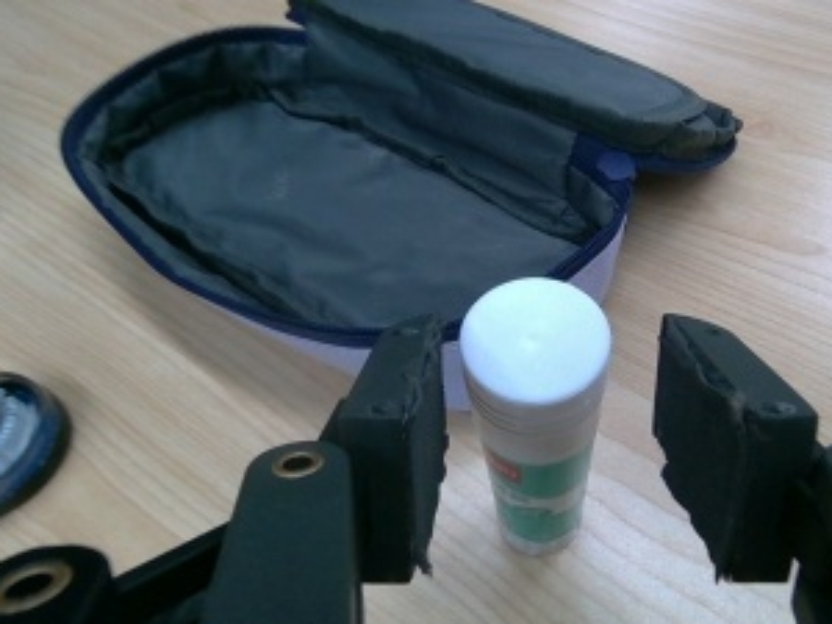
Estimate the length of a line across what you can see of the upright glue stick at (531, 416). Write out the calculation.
Physical size ~ 1.9 cm
Edge pixels: (475, 416), (597, 416)
Size in the image = 597 - 475 = 122 px
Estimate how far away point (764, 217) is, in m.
0.24
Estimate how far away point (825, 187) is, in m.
0.25
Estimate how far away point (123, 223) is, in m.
0.21
